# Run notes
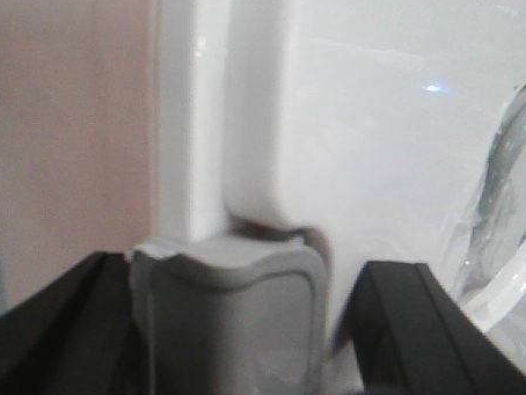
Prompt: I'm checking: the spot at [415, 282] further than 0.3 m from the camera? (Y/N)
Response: N

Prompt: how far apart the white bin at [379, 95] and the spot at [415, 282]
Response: approximately 0.036 m

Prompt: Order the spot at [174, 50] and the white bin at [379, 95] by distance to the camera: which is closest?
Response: the spot at [174, 50]

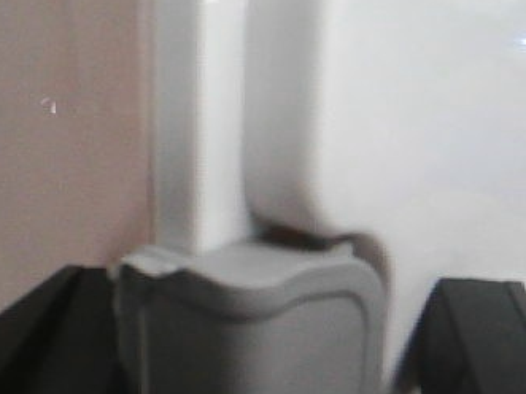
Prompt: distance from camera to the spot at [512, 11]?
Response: approximately 0.110 m

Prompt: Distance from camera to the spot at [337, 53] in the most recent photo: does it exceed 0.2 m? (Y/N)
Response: N

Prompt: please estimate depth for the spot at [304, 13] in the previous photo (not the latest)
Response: approximately 0.084 m

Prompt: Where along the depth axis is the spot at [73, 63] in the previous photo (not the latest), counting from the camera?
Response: approximately 0.099 m

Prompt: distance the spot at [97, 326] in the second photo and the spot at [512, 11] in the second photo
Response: approximately 0.071 m

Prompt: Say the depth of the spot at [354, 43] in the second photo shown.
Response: approximately 0.088 m

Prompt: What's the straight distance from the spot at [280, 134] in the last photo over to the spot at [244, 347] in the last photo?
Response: approximately 0.024 m

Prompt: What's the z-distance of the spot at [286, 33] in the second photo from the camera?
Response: approximately 0.085 m

